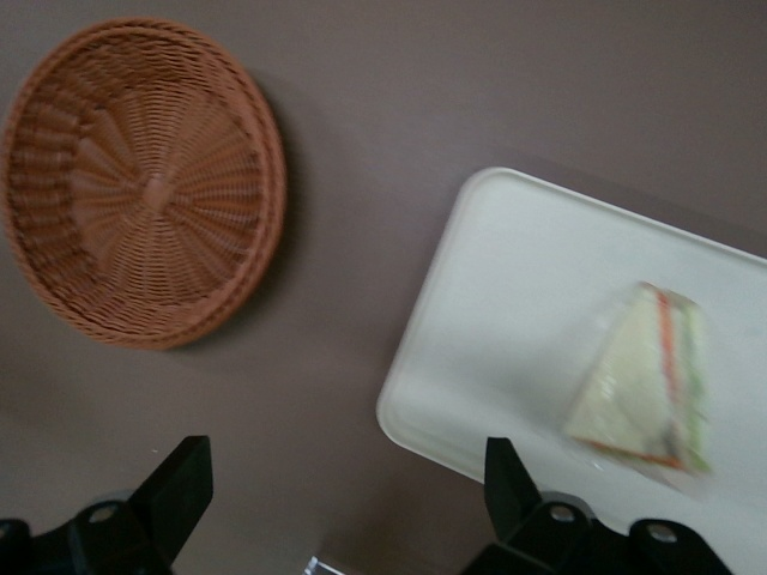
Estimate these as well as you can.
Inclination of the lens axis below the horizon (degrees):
77
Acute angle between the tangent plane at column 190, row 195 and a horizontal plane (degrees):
3
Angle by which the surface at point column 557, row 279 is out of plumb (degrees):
90
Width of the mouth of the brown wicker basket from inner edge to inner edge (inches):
10.7
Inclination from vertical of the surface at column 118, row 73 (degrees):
32
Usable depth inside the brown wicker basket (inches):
1.7
